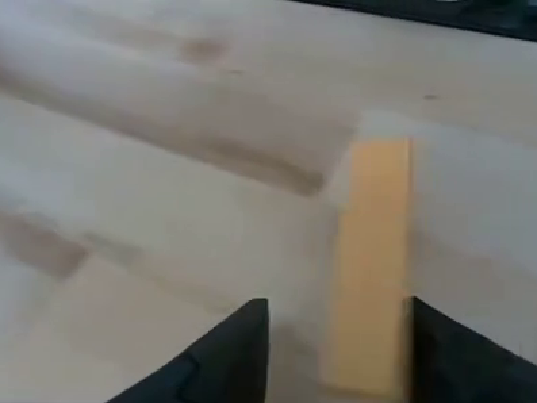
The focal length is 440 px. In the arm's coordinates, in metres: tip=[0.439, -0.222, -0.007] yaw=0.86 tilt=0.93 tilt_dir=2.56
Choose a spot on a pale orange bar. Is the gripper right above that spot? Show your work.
Pale orange bar: pixel (365, 364)
Where the gripper would land: (338, 323)
Gap right in the image ~ 0.007 m
Gap up in the image ~ -0.017 m
Image right, in the arm's axes = (cos(yaw), sin(yaw)) = (cos(0.86), sin(0.86)) = (0.652, 0.758)
Image up, in the arm's axes = (-sin(yaw), cos(yaw)) = (-0.758, 0.652)
Move = gap right * image right + gap up * image up = 0.007 * (0.652, 0.758) + (-0.017) * (-0.758, 0.652) = (0.017, -0.006) m
New position = tip + move = (0.439, -0.222) + (0.017, -0.006) = (0.456, -0.228) m
Length of the move = sqrt(0.017**2 + (-0.006)**2) = 0.018 m
Lined up (within 0.02 m)? 0.018 < 0.02, so yes
